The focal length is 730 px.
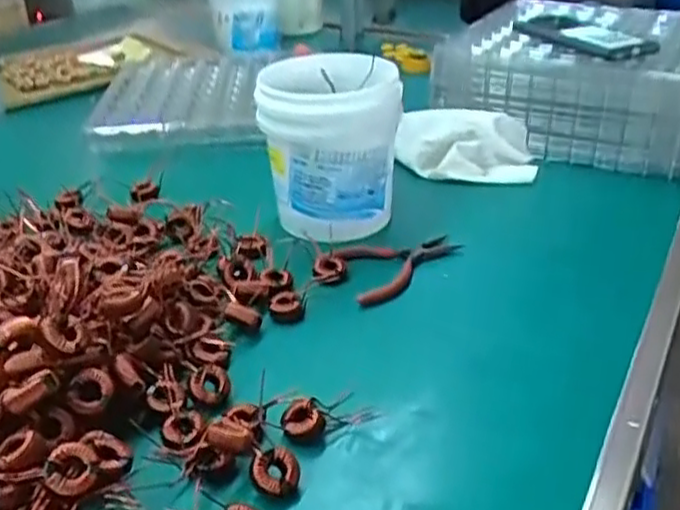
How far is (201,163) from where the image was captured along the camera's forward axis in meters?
0.739

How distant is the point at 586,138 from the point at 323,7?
597mm

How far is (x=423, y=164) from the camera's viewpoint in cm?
75.8

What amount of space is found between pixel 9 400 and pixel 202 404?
0.395ft

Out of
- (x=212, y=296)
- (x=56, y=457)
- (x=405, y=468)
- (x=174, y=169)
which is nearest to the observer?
(x=56, y=457)

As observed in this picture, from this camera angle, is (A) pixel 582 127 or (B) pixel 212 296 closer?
(B) pixel 212 296

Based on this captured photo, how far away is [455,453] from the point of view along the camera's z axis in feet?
1.441

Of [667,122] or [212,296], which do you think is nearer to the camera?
[212,296]

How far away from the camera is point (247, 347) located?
1.762 ft

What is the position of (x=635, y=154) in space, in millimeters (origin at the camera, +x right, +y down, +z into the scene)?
(303, -103, 746)

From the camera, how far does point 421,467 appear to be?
42.0cm

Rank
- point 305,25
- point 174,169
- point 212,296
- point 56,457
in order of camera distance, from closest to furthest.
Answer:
point 56,457, point 212,296, point 174,169, point 305,25

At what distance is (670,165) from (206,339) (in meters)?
0.498

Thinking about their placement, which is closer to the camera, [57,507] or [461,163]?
[57,507]

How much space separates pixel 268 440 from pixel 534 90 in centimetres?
48.8

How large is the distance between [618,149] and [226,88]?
46.7 cm

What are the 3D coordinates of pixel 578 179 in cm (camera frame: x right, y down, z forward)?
(25.2, -8.0, 76.7)

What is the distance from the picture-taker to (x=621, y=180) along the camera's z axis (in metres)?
0.753

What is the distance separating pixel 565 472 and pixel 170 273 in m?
0.294

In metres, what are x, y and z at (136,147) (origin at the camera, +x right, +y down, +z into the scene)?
(-0.222, -0.117, 0.792)

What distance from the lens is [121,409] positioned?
429 millimetres

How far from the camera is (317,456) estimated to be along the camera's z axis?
0.430 metres

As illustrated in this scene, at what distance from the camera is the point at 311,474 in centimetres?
41.7
